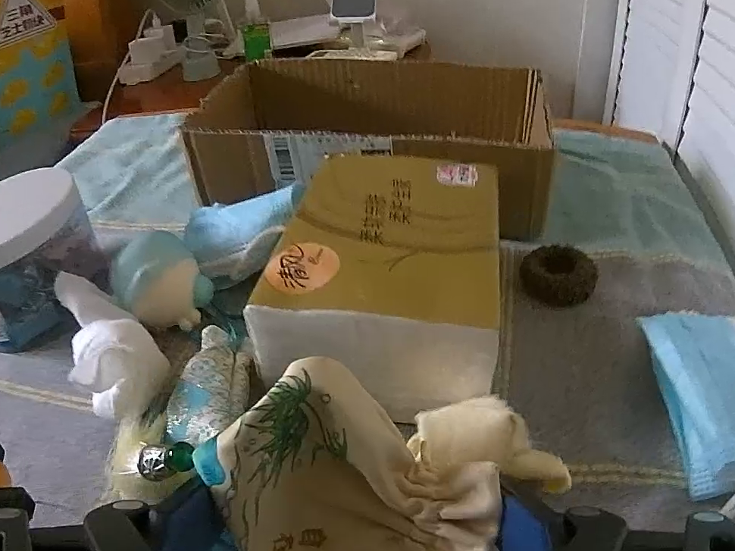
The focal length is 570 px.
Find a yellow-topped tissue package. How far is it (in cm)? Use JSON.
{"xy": [380, 277], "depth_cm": 21.5}
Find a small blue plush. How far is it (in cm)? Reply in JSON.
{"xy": [157, 283], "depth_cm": 26.5}
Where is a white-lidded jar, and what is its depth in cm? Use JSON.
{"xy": [1, 248], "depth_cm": 24.7}
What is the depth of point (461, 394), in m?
0.22
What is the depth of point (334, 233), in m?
0.24
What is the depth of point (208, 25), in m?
0.77
